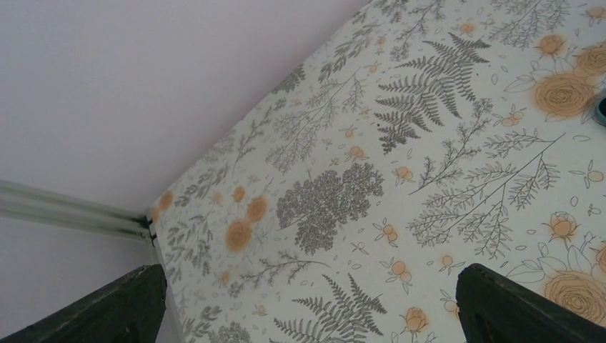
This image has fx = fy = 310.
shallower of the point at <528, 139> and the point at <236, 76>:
The point at <528, 139>
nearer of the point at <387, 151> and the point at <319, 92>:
The point at <387, 151>
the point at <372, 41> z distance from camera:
39.3 centimetres
